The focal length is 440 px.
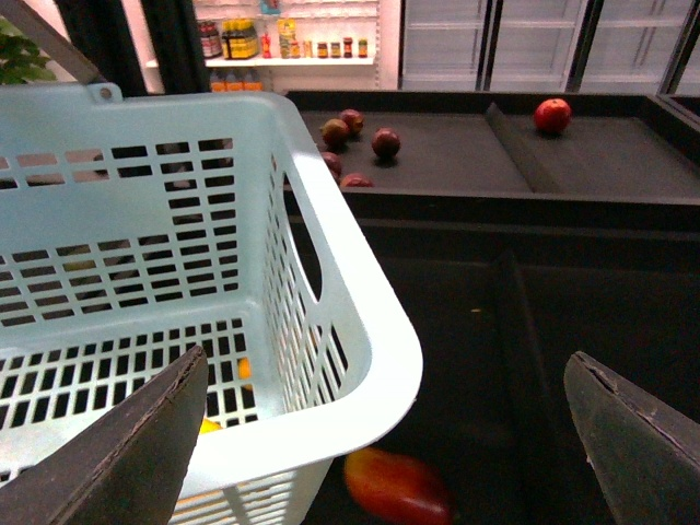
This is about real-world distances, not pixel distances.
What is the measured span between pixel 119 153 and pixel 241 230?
0.348 ft

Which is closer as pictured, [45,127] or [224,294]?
[45,127]

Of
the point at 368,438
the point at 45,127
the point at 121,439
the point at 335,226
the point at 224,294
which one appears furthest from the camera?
the point at 224,294

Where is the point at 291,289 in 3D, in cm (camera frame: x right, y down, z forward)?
(-3.7, 1.3, 27.1)

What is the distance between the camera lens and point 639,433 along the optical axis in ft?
0.252

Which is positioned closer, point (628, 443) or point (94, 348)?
point (628, 443)

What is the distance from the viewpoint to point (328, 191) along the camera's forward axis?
0.764 ft

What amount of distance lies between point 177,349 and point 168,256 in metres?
0.083

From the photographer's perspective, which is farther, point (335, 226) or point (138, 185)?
point (138, 185)

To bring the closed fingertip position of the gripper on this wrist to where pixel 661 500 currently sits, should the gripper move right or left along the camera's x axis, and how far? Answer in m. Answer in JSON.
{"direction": "right", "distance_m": 0.045}

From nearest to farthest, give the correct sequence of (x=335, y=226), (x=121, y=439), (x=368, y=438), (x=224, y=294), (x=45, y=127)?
(x=121, y=439) → (x=368, y=438) → (x=335, y=226) → (x=45, y=127) → (x=224, y=294)

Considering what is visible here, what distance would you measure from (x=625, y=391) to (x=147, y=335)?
1.258 feet

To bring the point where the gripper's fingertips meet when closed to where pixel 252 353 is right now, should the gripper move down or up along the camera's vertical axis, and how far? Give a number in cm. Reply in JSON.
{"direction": "down", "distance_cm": 5.1}

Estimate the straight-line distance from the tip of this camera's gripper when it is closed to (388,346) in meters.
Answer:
0.055

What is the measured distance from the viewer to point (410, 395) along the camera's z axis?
140 millimetres

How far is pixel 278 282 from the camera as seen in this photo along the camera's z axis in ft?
1.017

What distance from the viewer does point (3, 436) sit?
32.0cm

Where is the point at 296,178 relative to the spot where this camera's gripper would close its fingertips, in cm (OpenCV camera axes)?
(-3.8, -7.3, 14.9)

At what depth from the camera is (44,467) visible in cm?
6.5

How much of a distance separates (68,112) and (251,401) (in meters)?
0.244

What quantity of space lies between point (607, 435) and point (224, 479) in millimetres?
94

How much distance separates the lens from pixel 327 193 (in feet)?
0.760

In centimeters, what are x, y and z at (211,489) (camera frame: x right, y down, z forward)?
(-3.7, 5.9, 11.6)

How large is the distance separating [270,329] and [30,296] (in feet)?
0.638

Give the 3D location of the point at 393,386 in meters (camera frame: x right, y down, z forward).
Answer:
(0.014, 0.039, 0.142)

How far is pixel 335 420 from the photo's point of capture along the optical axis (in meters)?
0.133

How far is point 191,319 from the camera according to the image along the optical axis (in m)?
0.399
